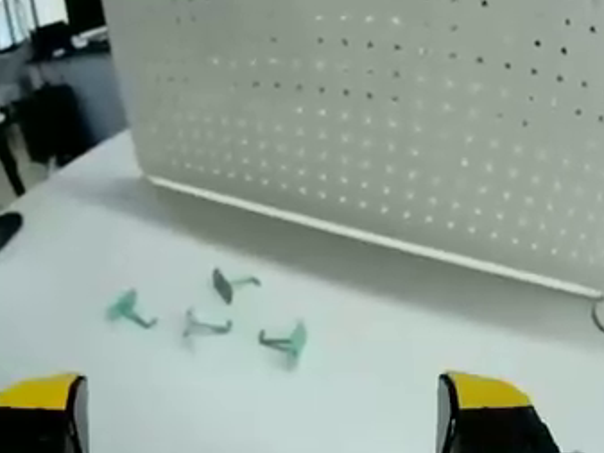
Input: camera to the table at pixel (398, 332) distance pls
Report lengths in centimeters.
Output: 34.9
Input: So how far away from us is the surface at (76, 369) in this picture? Report lengths in centimeters.
Output: 30.6
Input: Guess how far the surface at (34, 362) is from the lens. Report lengths in centimeters.
Output: 30.4
Input: What's the 3D distance the table at pixel (398, 332) to the surface at (395, 101)? Report lengths in centimeters.
Output: 22.2
Input: please estimate depth for the surface at (395, 101)
Report lengths in centimeters.
Output: 34.7
Input: In this image, which is closer: the surface at (302, 9) or the surface at (156, 244)?
Output: surface at (302, 9)
